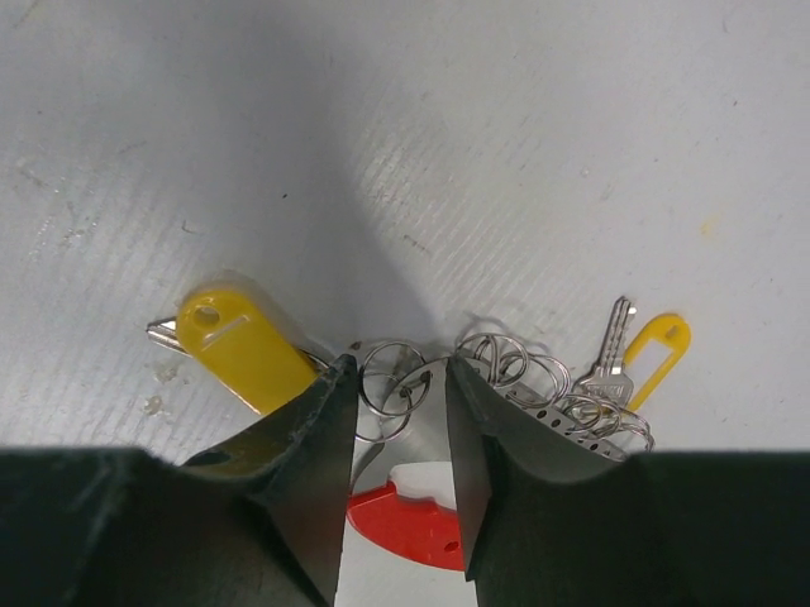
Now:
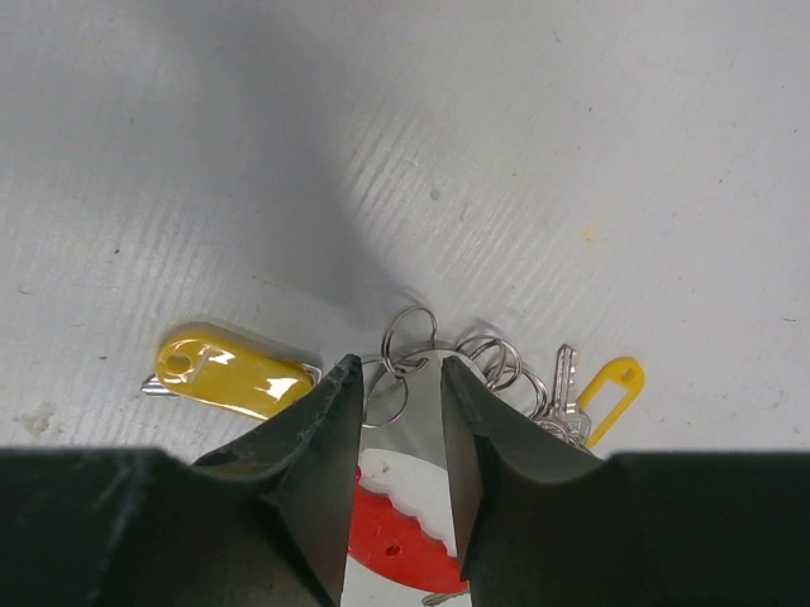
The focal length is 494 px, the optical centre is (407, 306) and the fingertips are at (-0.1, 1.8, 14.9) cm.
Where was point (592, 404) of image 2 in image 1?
[635, 364]
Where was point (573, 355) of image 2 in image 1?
[630, 305]
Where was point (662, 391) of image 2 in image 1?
[709, 352]
